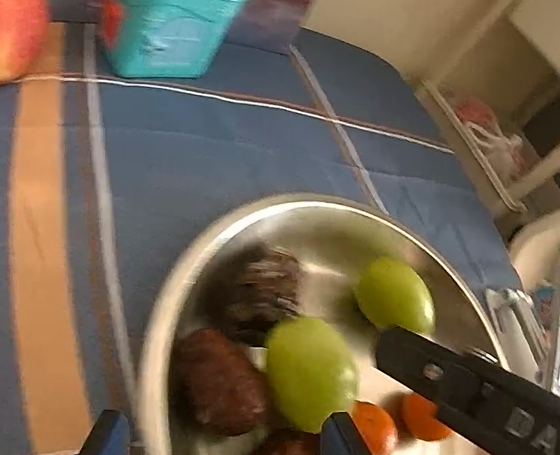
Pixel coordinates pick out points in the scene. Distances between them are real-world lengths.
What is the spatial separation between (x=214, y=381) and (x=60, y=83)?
0.674ft

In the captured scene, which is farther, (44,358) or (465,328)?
(465,328)

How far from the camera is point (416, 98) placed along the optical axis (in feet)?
1.642

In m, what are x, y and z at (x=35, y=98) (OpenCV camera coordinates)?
(-0.139, -0.083, 0.215)

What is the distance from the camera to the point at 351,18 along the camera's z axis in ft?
1.535

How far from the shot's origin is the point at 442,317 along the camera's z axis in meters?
0.261

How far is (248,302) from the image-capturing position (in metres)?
0.186

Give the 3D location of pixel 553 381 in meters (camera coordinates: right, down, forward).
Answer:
(0.205, 0.099, 0.251)

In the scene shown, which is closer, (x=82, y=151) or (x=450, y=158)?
(x=82, y=151)

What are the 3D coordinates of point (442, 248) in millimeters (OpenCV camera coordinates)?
(133, 13, 331)

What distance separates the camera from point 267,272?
7.53 inches

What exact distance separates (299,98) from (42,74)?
203 millimetres

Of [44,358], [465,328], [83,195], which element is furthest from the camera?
[465,328]

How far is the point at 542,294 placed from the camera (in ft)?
1.258

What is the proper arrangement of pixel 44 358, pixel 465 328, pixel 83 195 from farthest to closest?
pixel 465 328 → pixel 83 195 → pixel 44 358

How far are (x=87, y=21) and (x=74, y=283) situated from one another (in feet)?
0.781

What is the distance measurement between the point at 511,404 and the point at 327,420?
0.159 feet

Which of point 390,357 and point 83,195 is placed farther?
point 83,195

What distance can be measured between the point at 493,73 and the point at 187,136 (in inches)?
22.54

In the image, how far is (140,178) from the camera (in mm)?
214

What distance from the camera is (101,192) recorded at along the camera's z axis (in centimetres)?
19.7

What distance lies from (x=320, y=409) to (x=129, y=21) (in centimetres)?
24.4

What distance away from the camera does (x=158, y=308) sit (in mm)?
151
